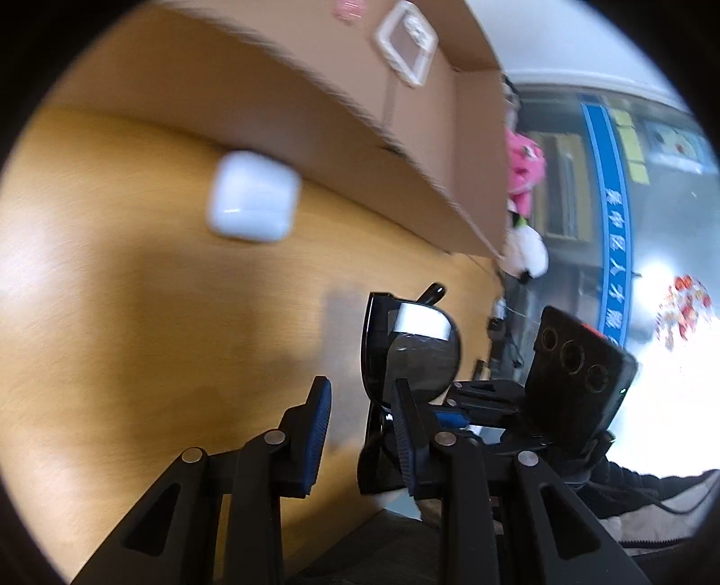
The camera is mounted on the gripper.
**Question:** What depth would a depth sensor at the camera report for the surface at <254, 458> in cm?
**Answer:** 6.4 centimetres

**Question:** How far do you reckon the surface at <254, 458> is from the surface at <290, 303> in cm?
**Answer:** 11.1 centimetres

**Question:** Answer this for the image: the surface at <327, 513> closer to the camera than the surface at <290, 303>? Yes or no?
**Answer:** no

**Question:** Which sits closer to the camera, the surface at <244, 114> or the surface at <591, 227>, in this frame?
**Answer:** the surface at <244, 114>

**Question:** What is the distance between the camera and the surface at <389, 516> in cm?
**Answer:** 30.0 centimetres

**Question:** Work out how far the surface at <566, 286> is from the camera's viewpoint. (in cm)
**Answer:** 68.1 centimetres

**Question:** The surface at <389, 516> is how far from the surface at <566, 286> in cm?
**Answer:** 78.9 centimetres

